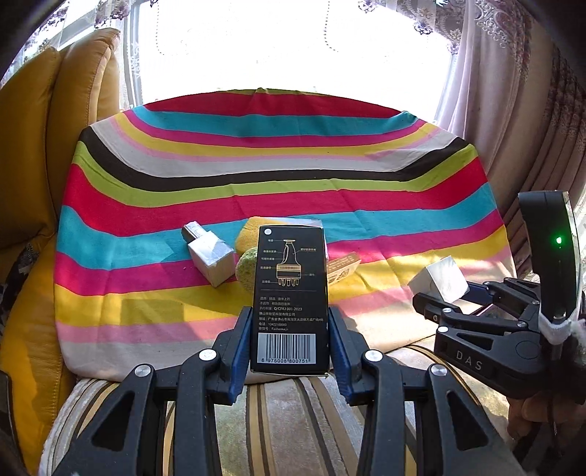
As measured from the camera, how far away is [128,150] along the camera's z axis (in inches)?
13.03

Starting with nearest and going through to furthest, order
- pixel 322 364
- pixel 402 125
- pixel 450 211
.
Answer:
1. pixel 322 364
2. pixel 450 211
3. pixel 402 125

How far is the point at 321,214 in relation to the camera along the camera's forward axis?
0.350m

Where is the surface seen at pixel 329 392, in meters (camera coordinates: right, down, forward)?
(0.032, 0.108, 0.150)

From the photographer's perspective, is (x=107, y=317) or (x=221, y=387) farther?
(x=107, y=317)

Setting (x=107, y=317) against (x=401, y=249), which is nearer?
(x=107, y=317)

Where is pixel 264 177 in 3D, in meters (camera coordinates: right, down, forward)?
(-0.047, -0.145, 0.414)

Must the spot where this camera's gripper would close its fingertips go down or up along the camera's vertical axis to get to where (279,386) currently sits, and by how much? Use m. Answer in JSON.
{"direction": "down", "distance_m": 0.081}

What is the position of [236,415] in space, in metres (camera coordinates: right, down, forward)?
(-0.038, 0.118, 0.132)

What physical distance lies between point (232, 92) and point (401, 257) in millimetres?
552

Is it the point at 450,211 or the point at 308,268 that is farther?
the point at 450,211

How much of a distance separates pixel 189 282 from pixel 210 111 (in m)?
0.466

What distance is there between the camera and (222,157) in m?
0.458

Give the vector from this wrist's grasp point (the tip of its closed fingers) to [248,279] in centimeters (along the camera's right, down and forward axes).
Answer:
(-3.8, -1.0, 7.8)

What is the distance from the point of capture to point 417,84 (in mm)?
496

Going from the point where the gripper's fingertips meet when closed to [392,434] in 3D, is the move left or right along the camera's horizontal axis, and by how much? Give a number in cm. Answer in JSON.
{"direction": "right", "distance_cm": 2.8}

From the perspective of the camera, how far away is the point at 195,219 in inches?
12.59

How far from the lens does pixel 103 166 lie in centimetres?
26.9

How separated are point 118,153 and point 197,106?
0.257 metres

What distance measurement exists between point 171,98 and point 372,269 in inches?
24.20

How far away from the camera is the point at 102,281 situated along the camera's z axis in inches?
8.88

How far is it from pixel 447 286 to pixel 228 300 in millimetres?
217

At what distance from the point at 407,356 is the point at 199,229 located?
276 millimetres

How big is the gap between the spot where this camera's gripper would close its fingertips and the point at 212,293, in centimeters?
14.0

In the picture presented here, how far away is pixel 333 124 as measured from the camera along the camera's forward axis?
1.821 feet

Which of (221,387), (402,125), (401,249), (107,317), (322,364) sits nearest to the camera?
(221,387)

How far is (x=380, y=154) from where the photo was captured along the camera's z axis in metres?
0.531
